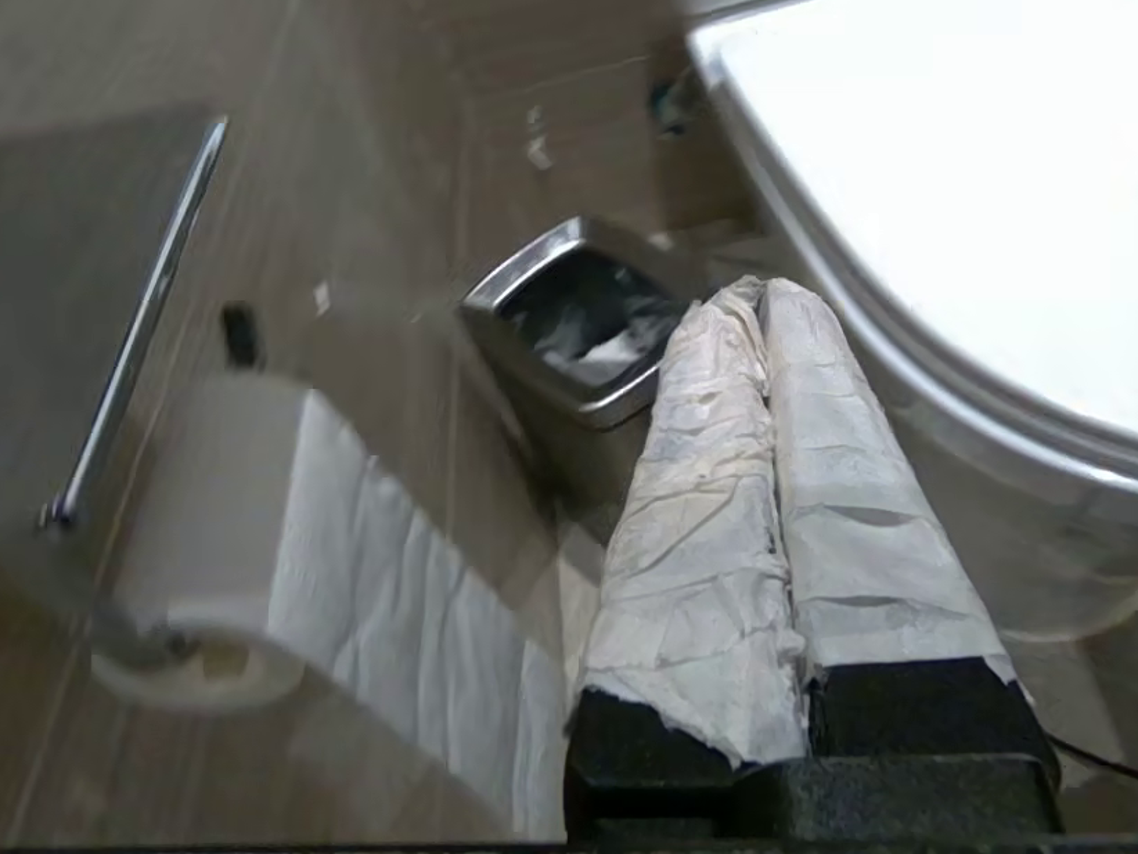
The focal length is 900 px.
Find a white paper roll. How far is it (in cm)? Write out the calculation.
Pixel: (233, 579)
Edge pixels: (132, 520), (353, 578)
Apparent size = √((353 − 132)² + (578 − 520)²) = 228 px
Actual size ≈ 7.1 cm
Depth = focal length × actual size / apparent size = 900 × 7.1 / 228 = 28.0 cm
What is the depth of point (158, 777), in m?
0.321
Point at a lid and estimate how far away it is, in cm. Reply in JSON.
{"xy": [1131, 177], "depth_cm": 54.6}
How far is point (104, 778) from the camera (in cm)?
29.7
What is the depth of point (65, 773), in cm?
28.3
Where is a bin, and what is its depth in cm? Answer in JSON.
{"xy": [602, 281], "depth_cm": 85.8}
